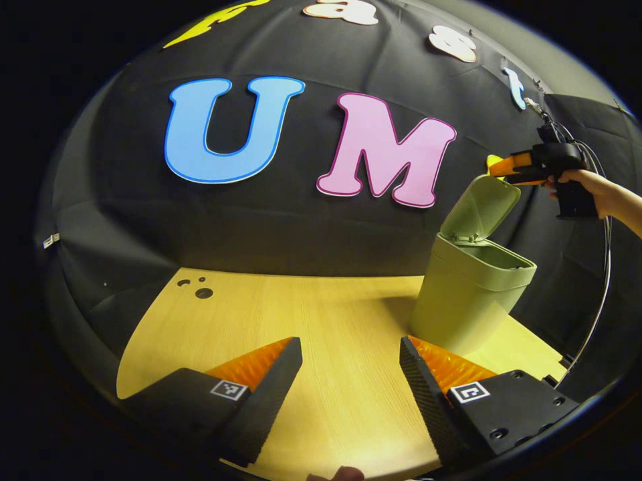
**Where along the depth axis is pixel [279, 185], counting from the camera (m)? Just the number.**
0.505

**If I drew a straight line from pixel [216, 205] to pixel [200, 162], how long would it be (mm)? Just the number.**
137

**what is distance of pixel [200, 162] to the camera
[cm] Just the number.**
43.1

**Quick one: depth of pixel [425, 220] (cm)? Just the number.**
60.1

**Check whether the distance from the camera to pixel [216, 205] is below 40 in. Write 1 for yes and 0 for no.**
1

